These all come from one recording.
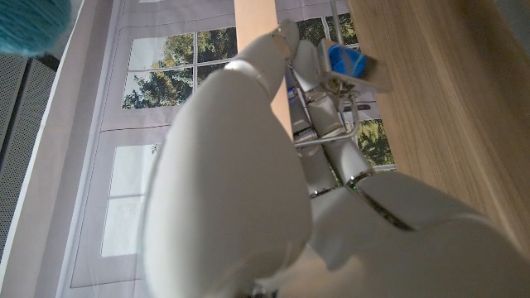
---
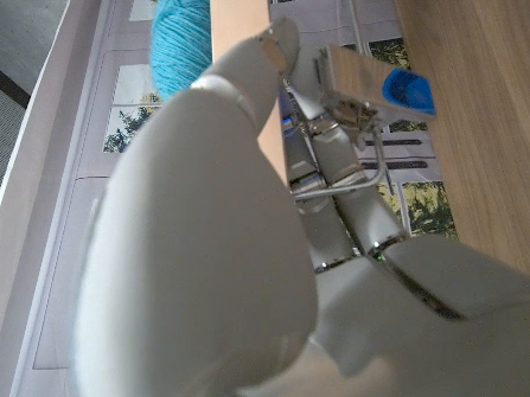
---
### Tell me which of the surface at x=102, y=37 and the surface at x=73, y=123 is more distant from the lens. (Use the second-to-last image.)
the surface at x=102, y=37

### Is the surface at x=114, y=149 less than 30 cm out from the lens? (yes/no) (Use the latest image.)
no

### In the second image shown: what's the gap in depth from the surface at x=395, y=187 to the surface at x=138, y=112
8.2 cm

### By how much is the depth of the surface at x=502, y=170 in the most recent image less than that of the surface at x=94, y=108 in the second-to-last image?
12.6 cm

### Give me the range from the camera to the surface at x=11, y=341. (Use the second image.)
42.6 cm

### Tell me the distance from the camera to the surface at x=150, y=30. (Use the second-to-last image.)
59.0 cm

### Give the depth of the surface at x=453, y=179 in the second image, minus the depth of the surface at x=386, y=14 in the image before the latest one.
7.9 cm

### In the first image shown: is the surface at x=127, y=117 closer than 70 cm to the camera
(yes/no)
yes

